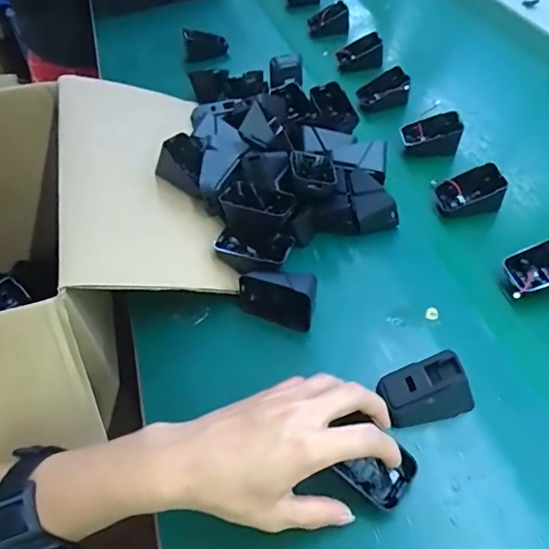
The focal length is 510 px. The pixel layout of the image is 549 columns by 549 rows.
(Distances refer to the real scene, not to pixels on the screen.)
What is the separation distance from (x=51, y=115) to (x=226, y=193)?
27.1 cm

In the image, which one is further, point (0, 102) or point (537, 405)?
point (0, 102)

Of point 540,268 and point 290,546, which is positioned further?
point 540,268

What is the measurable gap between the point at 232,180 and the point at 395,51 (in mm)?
1041

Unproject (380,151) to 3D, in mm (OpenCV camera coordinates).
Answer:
(118, -136, 551)

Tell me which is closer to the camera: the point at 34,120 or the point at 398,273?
the point at 398,273

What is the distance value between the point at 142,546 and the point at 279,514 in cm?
25.6

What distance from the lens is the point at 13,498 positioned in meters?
0.318

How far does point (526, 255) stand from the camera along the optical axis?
1.506 feet

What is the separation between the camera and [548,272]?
454 millimetres

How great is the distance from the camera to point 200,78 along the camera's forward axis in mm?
693

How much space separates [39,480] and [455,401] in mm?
289

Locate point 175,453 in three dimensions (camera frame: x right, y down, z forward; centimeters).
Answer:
(-5.7, 10.5, 30.2)

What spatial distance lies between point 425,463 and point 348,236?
23.8 centimetres

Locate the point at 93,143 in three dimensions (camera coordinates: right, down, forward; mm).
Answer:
(-192, -141, 547)

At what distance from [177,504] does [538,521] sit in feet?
0.776

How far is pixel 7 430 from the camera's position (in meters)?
0.414

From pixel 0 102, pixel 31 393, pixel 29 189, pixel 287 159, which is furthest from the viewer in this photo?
pixel 29 189

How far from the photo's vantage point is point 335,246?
51.5cm

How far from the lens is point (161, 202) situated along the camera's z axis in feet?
1.680

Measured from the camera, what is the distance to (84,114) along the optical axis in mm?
572

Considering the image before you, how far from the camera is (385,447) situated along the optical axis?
31.6 centimetres

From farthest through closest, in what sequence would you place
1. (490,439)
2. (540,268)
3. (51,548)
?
(540,268), (490,439), (51,548)
